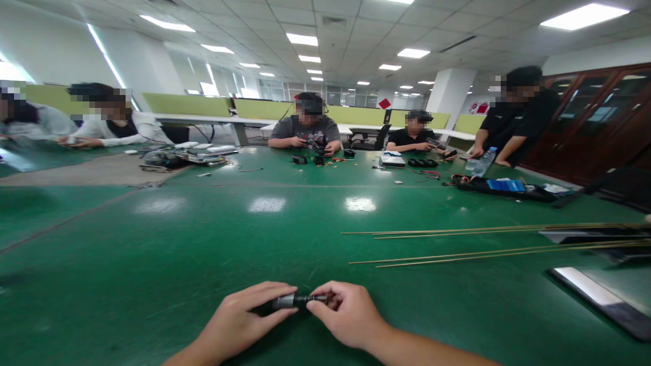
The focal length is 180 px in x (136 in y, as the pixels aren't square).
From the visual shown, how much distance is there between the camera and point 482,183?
0.802 meters

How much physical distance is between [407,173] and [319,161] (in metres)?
0.546

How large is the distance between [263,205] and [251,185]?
233 millimetres

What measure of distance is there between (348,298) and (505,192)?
0.963 m

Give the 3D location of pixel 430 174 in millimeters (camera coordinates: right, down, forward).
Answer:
(613, -64, 985)

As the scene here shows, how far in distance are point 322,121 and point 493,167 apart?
145.1cm

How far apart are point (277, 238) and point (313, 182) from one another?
430 mm

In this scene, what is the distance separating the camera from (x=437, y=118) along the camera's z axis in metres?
3.547

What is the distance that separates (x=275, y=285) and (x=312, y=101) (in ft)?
5.482

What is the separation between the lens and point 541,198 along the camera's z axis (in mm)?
699

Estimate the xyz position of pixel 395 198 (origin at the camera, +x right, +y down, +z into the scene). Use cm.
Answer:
(28.6, 8.5, 71.0)

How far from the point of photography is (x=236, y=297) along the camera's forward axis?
0.282 m

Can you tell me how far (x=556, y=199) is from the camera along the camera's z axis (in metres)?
0.687

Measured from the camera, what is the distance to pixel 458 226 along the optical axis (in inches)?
20.94

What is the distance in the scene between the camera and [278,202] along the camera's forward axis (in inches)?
27.86

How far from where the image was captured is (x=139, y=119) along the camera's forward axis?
170.3cm

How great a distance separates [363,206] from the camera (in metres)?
0.664

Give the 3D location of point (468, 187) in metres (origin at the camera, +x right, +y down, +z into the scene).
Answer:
(0.702, 0.026, 0.798)
